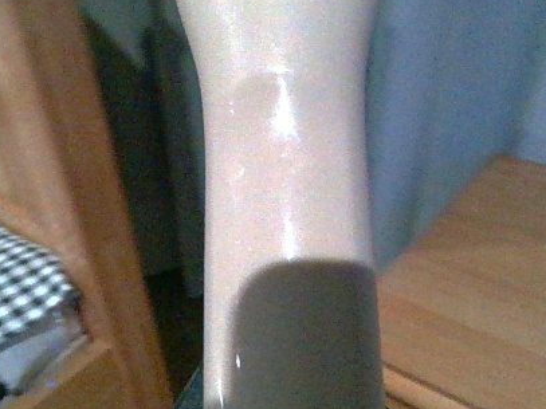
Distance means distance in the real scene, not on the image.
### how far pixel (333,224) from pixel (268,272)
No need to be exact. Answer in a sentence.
A string stretched from pixel (333,224) to pixel (268,272) would measure 1 cm.

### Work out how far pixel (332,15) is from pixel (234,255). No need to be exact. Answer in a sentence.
Pixel (234,255) lies at a distance from pixel (332,15) of about 4 cm.

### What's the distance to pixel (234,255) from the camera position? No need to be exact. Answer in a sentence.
Seen from the camera, pixel (234,255) lies at a depth of 7 cm.

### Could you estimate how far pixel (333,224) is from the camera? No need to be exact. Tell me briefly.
Measured from the camera, pixel (333,224) is 7 cm away.

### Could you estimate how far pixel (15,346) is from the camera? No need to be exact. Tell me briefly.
Measured from the camera, pixel (15,346) is 42 cm away.

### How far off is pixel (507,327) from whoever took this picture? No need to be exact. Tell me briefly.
Pixel (507,327) appears at a camera distance of 49 cm.

